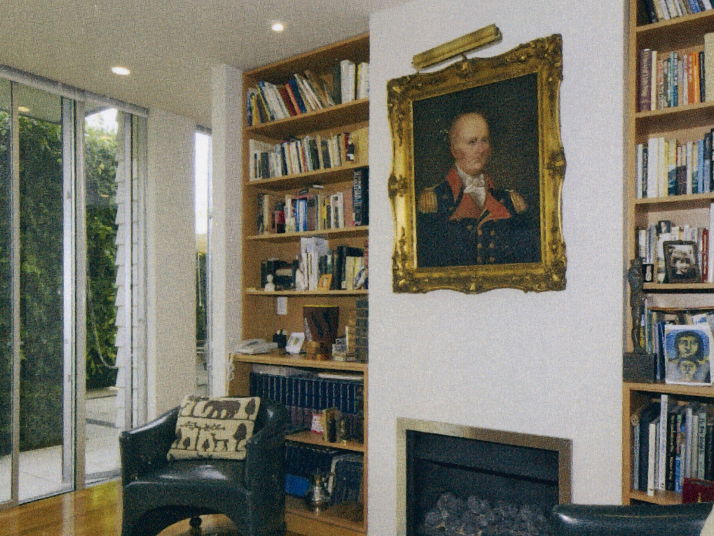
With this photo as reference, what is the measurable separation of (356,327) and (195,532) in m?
1.48

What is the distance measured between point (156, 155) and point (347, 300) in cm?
216

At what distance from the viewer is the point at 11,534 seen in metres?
3.36

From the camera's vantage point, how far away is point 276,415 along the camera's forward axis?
312cm

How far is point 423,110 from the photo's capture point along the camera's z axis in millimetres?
2939

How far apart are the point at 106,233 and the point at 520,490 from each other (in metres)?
3.51

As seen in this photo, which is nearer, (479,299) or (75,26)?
(479,299)

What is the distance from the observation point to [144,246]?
471cm

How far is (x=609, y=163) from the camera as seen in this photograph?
2373 mm

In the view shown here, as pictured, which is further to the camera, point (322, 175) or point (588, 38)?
point (322, 175)

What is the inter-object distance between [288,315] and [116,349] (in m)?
1.52

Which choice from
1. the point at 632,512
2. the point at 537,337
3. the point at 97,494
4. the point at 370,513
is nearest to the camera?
the point at 632,512

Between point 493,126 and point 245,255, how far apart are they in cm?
182

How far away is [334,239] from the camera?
372 cm

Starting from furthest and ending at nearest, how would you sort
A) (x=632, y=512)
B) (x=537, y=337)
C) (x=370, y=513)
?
(x=370, y=513) > (x=537, y=337) > (x=632, y=512)

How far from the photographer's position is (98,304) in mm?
4448

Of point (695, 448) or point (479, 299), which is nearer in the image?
point (695, 448)

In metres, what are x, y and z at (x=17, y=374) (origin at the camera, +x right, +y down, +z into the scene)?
(-2.23, 0.70, 3.94)

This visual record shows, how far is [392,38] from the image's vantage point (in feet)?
10.2

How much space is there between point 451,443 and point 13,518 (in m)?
2.77

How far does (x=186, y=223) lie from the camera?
4904 mm

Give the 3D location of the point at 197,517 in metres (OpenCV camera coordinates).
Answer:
(-0.91, 1.44, 3.36)

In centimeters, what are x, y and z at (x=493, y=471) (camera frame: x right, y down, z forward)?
(63, 94, 263)
